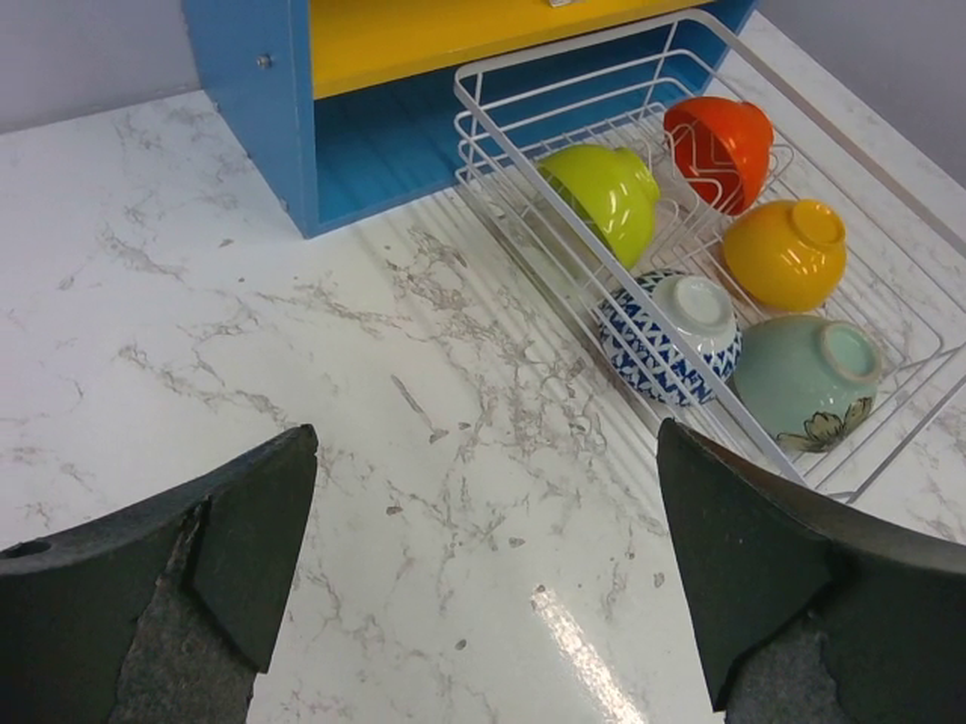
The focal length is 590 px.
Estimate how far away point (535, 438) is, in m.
0.442
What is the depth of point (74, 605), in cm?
6.4
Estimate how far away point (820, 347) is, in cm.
43.7
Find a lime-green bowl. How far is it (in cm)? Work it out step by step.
Location: (606, 181)
Edge pixels: (572, 146), (653, 235)
Size in the image = √((653 − 572)² + (235 − 146)²) = 120 px
True size ≈ 9.1 cm
Distance from the camera = focal length × true size / size in the image = 590 × 9.1 / 120 = 44.7 cm
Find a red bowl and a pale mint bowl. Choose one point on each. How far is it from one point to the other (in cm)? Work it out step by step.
Red bowl: at (722, 136), depth ≈ 47.2 cm
Pale mint bowl: at (809, 370), depth ≈ 43.9 cm
Gap across the image ≈ 19.4 cm
Depth gap = 47.2 − 43.9 = 3.3 cm
Total distance = √(gap across the image² + depth gap²) = √(19.4² + 3.3²) = 19.7 cm
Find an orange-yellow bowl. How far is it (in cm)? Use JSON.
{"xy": [787, 255], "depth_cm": 50.4}
